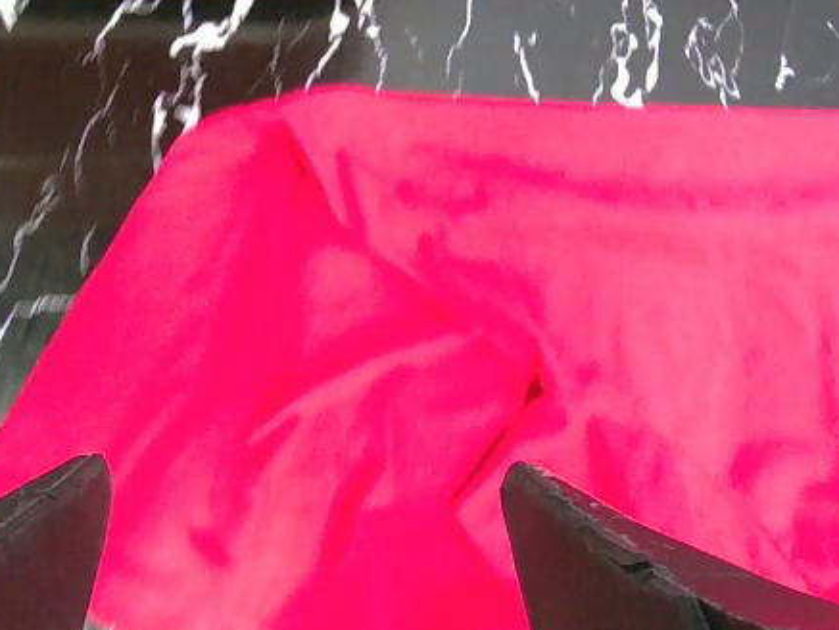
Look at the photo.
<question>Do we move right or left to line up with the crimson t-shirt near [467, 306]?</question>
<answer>right</answer>
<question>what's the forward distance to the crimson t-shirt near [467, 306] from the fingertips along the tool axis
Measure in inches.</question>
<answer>5.7 inches</answer>
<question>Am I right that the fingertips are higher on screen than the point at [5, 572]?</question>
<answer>yes</answer>
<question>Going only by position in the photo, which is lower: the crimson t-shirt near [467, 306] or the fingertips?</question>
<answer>the fingertips</answer>
